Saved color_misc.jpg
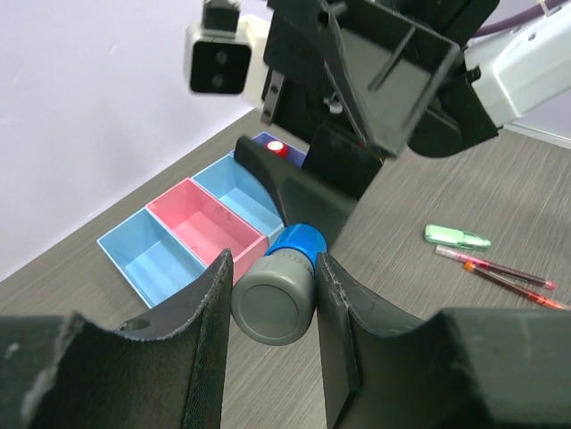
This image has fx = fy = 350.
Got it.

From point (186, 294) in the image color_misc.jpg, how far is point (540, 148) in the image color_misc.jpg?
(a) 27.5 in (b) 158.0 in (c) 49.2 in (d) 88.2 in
a
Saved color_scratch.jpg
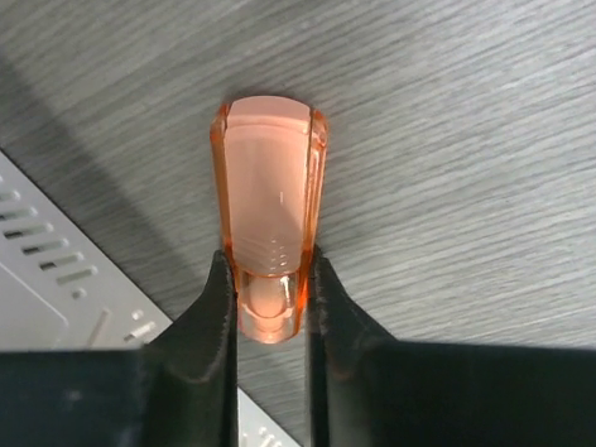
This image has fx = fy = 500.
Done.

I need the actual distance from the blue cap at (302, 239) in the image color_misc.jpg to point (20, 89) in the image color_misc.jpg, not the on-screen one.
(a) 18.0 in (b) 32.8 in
a
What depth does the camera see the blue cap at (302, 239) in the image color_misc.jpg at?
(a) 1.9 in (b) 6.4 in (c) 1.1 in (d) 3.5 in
b
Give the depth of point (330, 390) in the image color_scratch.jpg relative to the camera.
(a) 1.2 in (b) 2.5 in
b
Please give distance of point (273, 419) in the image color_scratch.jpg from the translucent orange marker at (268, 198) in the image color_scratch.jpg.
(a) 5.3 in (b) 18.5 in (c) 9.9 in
a
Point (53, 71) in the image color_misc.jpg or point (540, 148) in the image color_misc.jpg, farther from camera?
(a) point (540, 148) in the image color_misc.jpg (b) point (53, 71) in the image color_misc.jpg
a
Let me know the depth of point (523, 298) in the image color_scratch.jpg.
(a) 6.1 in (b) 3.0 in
a
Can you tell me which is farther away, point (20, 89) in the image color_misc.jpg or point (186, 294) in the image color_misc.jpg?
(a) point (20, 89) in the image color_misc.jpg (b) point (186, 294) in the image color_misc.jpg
a
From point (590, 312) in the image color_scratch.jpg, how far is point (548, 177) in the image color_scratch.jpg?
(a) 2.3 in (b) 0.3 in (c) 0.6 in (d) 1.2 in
a
